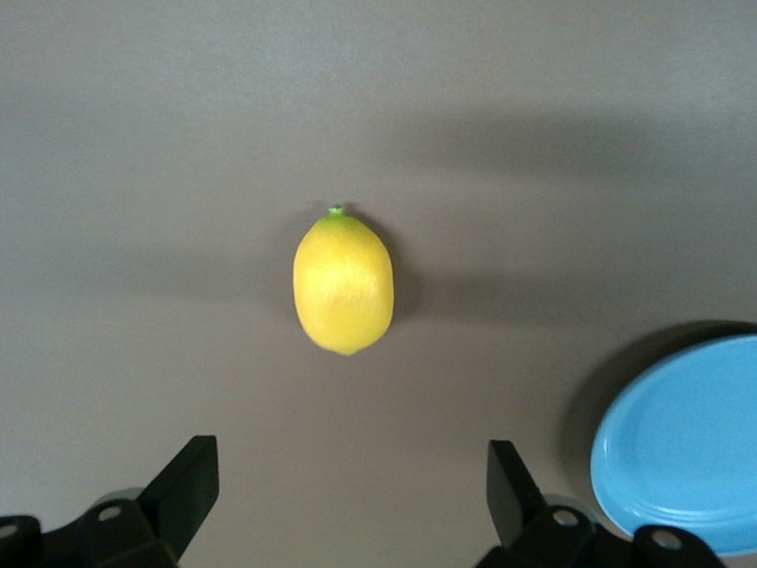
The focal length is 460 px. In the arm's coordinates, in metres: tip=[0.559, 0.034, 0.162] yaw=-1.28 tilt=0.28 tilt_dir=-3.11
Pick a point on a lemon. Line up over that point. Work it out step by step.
Lemon: pixel (343, 283)
Spot straight below the gripper: (379, 324)
Gap right in the picture: about -0.019 m
Gap up in the picture: about 0.028 m
Picture right, in the arm's axes = (cos(yaw), sin(yaw)) = (cos(-1.28), sin(-1.28)) = (0.287, -0.958)
Picture up, in the arm's axes = (-sin(yaw), cos(yaw)) = (0.958, 0.287)
Move = gap right * picture right + gap up * picture up = -0.019 * (0.287, -0.958) + 0.028 * (0.958, 0.287) = (0.021, 0.026) m
Goal = tip + move = (0.559, 0.034) + (0.021, 0.026) = (0.580, 0.060) m
Distance to move = sqrt(0.021^2 + 0.026^2) = 0.033 m
Lined up before the move (within 0.02 m)? 0.033 >= 0.02, so no
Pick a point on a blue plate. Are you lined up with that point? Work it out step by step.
Blue plate: pixel (674, 452)
Spot straight below the gripper: (379, 324)
Gap right in the picture: about 0.223 m
Gap up in the picture: about -0.129 m
Picture right, in the arm's axes = (cos(yaw), sin(yaw)) = (cos(-1.28), sin(-1.28)) = (0.287, -0.958)
Picture up, in the arm's axes = (-sin(yaw), cos(yaw)) = (0.958, 0.287)
Move = gap right * picture right + gap up * picture up = 0.223 * (0.287, -0.958) + (-0.129) * (0.958, 0.287) = (-0.060, -0.251) m
Goal = tip + move = (0.559, 0.034) + (-0.060, -0.251) = (0.499, -0.217) m
Distance to move = sqrt((-0.060)^2 + (-0.251)^2) = 0.258 m
Lined up (within 0.02 m)? 0.258 >= 0.02, so no
